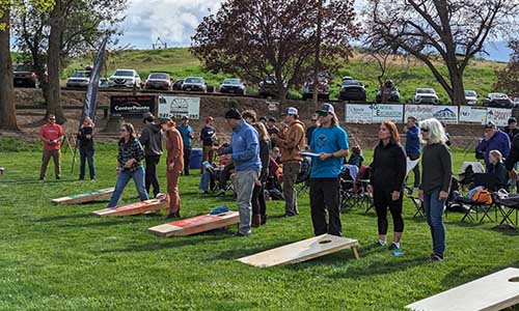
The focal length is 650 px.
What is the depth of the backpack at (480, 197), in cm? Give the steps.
Endpoints: (471, 198), (492, 198)
Physical span ≈ 36.0 cm
Span in pixels = 492 − 471 = 21 px
Distance from the camera = focal length × physical span / span in pixels = 650 × 36.0 / 21 = 1114.3 cm
